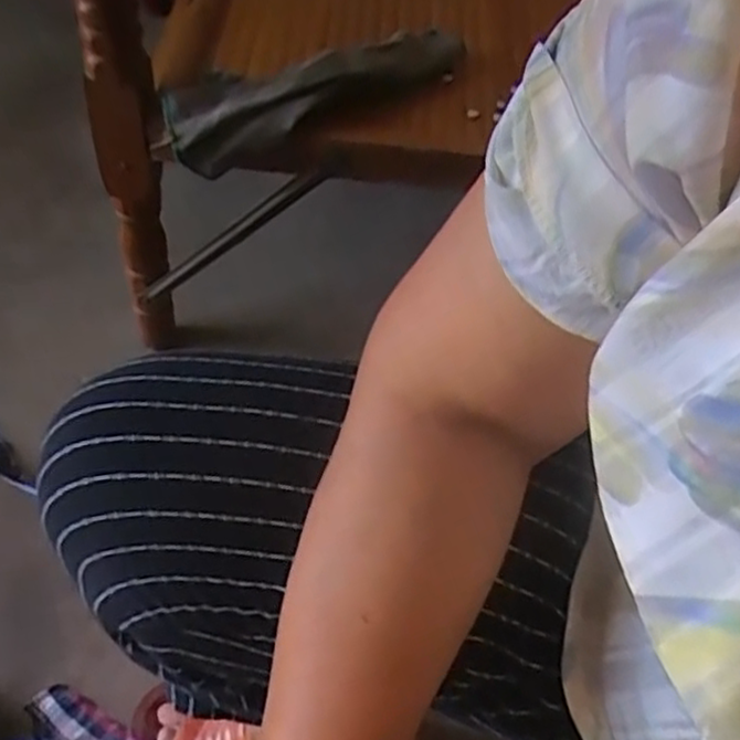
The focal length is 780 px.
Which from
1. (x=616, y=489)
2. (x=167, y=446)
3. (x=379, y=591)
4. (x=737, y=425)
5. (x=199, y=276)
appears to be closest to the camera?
(x=737, y=425)

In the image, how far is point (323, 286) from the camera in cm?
95.3

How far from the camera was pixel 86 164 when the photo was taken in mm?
885

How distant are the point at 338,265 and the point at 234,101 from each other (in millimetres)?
279

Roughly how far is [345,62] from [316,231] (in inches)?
7.29

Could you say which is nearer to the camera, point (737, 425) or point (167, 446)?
point (737, 425)

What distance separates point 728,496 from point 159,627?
262 mm

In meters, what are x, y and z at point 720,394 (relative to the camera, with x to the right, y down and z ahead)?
(0.082, 0.006, 0.183)

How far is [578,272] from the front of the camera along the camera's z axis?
23.4cm

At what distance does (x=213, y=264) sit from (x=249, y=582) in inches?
20.32

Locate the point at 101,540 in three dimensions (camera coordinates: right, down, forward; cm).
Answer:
(-11.8, 7.5, 34.5)

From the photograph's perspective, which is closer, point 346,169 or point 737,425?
point 737,425

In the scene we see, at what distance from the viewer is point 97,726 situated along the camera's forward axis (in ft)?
2.219

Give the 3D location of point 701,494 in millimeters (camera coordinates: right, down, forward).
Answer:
(78, 29, 185)

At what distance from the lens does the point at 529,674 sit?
36.2 centimetres

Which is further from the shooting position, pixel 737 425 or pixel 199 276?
pixel 199 276

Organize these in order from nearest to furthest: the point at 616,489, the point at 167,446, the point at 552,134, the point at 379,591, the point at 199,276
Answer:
the point at 616,489 → the point at 552,134 → the point at 379,591 → the point at 167,446 → the point at 199,276

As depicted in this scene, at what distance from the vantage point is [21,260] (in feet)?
3.453

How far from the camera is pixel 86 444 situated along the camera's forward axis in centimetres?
34.8

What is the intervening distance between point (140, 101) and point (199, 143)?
0.118 m

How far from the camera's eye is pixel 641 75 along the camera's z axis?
18.9cm

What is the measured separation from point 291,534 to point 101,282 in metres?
0.899

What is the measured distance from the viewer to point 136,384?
0.362 m
